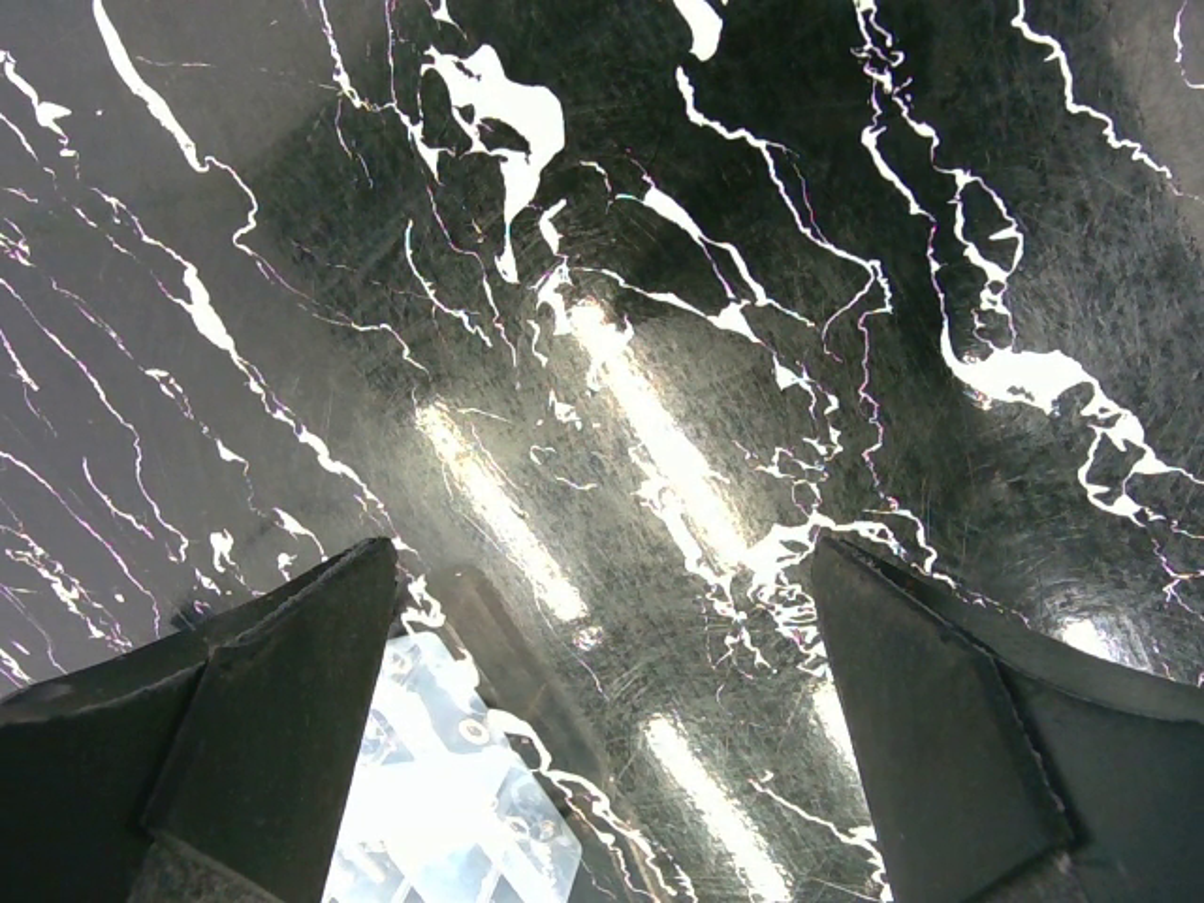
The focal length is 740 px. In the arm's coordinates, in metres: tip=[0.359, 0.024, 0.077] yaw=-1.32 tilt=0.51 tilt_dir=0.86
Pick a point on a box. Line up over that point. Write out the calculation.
Box: pixel (454, 792)
Where the gripper would land: (677, 425)
Gap right in the image ≈ -0.094 m
Gap up in the image ≈ -0.189 m
Image right, in the arm's axes = (cos(yaw), sin(yaw)) = (cos(-1.32), sin(-1.32)) = (0.248, -0.969)
Image up, in the arm's axes = (-sin(yaw), cos(yaw)) = (0.969, 0.248)
Move = gap right * image right + gap up * image up = -0.094 * (0.248, -0.969) + (-0.189) * (0.969, 0.248) = (-0.206, 0.044) m
Goal = tip + move = (0.359, 0.024) + (-0.206, 0.044) = (0.153, 0.068) m
Distance to move = sqrt((-0.206)^2 + 0.044^2) = 0.211 m
Already lined up (within 0.02 m)? 0.211 >= 0.02, so no
